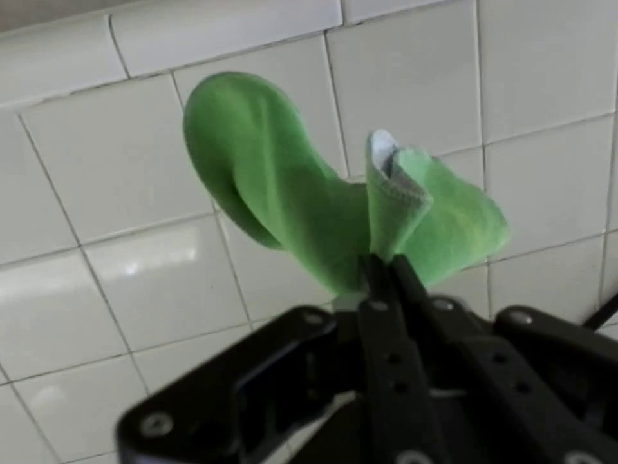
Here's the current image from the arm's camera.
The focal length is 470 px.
Along the camera's viewing axis, the surface at column 21, row 337 is 40 centimetres out.
The picture puts the cloth near column 286, row 174 at a depth of 18 centimetres.
Of the two, the surface at column 276, row 51 and the surface at column 152, row 290, the one nearest the camera is the surface at column 276, row 51.
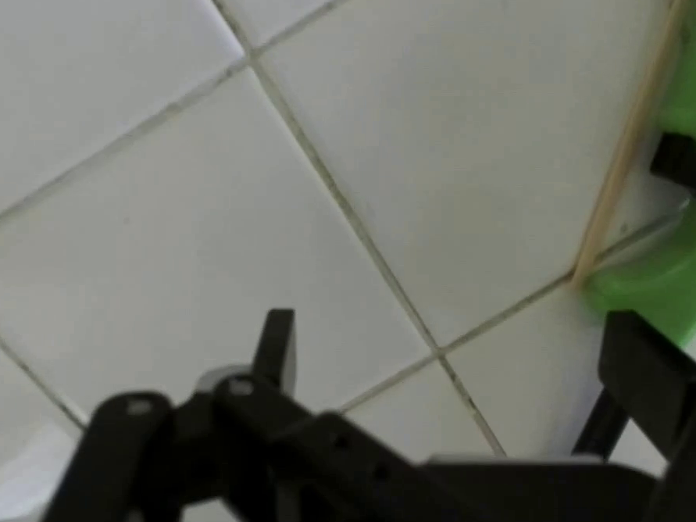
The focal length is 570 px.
Along the camera's viewing axis, the surface at column 416, row 352 is 19 centimetres out.
The picture puts the black trigger near column 686, row 168 at a depth of 17 centimetres.
Of the two, the surface at column 681, row 488 and the thin tan stick near column 628, row 144, the one nearest the camera is the surface at column 681, row 488.
